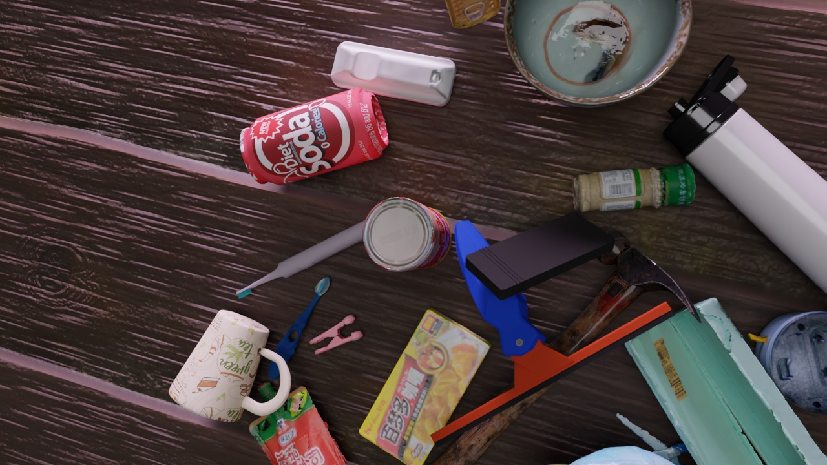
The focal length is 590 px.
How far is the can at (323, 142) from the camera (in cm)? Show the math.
Edge pixels: (242, 158), (384, 117)
True span ≈ 15.5 cm
Apparent span = √((384 − 242)² + (158 − 117)²) = 148 px
Depth = focal length × true span ÷ apparent span = 590 × 15.5 ÷ 148 = 61.8 cm
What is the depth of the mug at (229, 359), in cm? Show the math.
Edge pixels: (263, 325), (204, 417)
True span ≈ 11.7 cm
Apparent span = √((263 − 204)² + (417 − 325)²) = 109 px
Depth = focal length × true span ÷ apparent span = 590 × 11.7 ÷ 109 = 63.3 cm
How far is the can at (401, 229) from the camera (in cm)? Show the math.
Edge pixels: (362, 233), (451, 233)
True span ≈ 8.6 cm
Apparent span = 451 − 362 = 89 px
Depth = focal length × true span ÷ apparent span = 590 × 8.6 ÷ 89 = 57.0 cm
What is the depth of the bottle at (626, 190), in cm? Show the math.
Edge pixels: (573, 193), (695, 183)
True span ≈ 12.0 cm
Apparent span = √((695 − 573)² + (193 − 183)²) = 122 px
Depth = focal length × true span ÷ apparent span = 590 × 12.0 ÷ 122 = 58.0 cm
